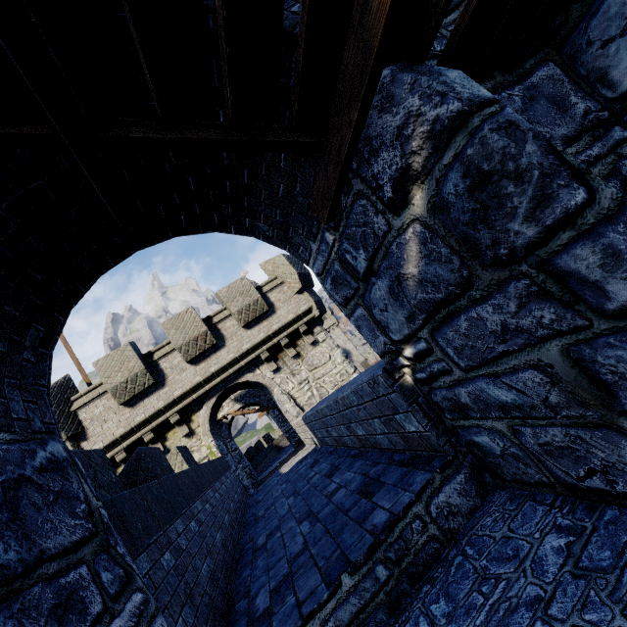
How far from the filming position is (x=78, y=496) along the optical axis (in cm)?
236

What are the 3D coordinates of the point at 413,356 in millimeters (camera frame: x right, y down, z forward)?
(922, 391, 2879)

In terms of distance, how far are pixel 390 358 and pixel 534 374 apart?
146 cm

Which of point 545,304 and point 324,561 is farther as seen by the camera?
point 324,561

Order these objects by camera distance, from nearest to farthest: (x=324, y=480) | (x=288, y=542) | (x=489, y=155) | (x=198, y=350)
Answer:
(x=489, y=155) → (x=288, y=542) → (x=324, y=480) → (x=198, y=350)

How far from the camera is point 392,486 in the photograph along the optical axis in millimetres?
3352

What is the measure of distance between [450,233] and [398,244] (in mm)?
443

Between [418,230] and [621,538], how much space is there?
84.3 inches

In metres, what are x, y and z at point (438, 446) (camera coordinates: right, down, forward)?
(1.22, 1.30, 3.07)

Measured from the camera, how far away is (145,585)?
246cm

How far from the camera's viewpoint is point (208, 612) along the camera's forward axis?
313 centimetres

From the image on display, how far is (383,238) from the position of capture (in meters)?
2.33

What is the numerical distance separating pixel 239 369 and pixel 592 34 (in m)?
12.3

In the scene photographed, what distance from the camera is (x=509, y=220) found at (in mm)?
1529

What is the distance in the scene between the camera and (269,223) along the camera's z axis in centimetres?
340

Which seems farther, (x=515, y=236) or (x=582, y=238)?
(x=515, y=236)

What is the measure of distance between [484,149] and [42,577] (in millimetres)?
3136

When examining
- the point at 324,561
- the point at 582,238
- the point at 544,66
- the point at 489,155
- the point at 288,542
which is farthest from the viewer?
the point at 288,542

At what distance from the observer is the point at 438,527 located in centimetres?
275

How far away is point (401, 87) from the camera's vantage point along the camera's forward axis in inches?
64.6

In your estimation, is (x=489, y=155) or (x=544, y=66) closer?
(x=489, y=155)

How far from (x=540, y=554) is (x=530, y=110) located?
290cm

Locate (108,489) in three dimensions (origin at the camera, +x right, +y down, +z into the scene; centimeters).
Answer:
(-279, 239, 427)
